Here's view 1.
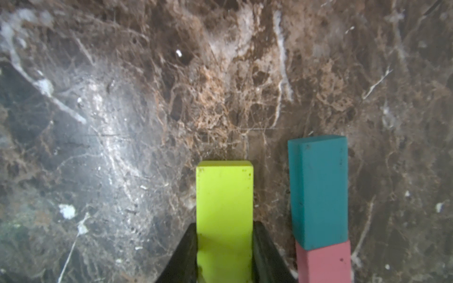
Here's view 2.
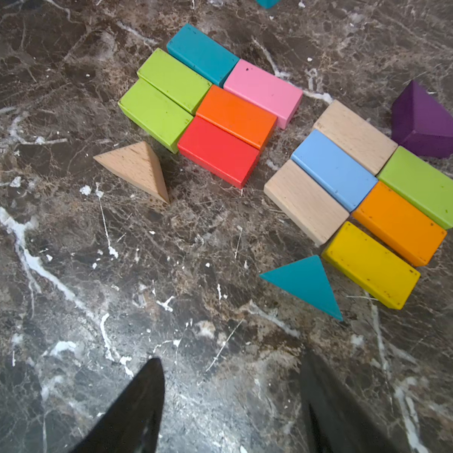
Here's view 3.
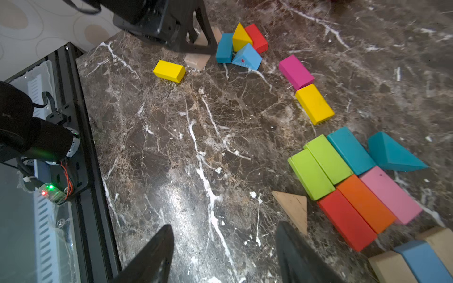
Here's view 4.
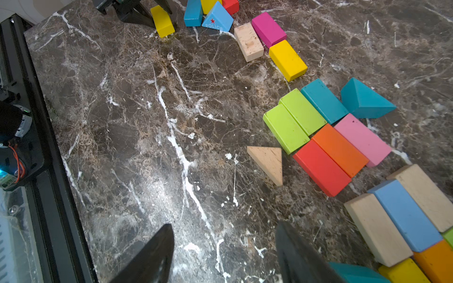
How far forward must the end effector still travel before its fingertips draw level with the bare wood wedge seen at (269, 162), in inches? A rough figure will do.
4 inches
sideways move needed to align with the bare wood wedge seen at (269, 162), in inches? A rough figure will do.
2 inches to the right
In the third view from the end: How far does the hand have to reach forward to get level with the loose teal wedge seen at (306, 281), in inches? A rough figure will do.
3 inches
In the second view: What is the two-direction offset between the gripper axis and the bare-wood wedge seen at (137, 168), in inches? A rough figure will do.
3 inches to the left, 2 inches up
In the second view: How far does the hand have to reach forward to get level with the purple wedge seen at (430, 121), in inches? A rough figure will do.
5 inches
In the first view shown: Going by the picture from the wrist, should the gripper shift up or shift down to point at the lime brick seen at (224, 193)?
up
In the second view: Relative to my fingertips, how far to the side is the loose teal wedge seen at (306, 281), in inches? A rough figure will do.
2 inches to the right
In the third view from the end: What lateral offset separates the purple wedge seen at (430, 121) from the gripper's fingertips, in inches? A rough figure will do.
5 inches to the right
